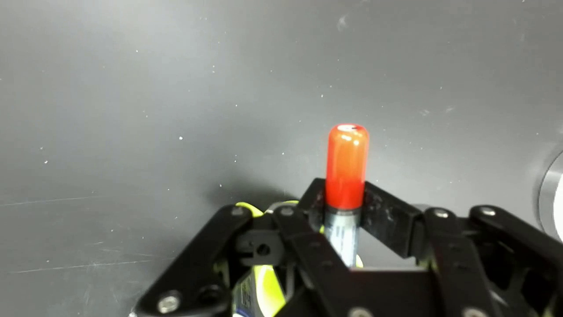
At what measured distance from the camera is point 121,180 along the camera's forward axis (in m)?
0.309

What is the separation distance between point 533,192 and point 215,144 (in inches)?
14.60

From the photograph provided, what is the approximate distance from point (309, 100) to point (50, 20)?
239 millimetres

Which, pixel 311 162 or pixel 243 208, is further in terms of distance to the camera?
pixel 311 162

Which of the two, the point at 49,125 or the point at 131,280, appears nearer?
the point at 49,125

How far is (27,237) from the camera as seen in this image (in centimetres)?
30.5

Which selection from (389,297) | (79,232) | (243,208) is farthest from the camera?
(79,232)

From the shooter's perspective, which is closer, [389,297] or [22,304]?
[389,297]

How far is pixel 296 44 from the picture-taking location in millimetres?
314

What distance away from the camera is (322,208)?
12.6cm

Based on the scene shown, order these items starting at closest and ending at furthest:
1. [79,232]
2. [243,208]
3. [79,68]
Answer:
[243,208] → [79,68] → [79,232]

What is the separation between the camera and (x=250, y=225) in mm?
115

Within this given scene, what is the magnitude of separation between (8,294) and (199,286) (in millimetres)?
342

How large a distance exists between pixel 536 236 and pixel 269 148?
0.243m

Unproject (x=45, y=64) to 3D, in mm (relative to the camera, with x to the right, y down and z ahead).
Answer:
(-209, -84, 284)

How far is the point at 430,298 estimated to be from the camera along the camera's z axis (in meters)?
0.082

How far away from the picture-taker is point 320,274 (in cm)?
8.4

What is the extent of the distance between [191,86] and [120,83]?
6.4 cm

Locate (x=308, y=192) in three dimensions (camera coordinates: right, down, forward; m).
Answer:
(0.011, 0.015, 0.147)

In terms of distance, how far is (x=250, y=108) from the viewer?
31.7 centimetres

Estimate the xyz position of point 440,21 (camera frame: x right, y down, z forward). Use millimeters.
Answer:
(162, -142, 332)

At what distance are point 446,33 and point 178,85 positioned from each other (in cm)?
27.6

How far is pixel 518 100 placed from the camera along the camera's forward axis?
1.178 feet
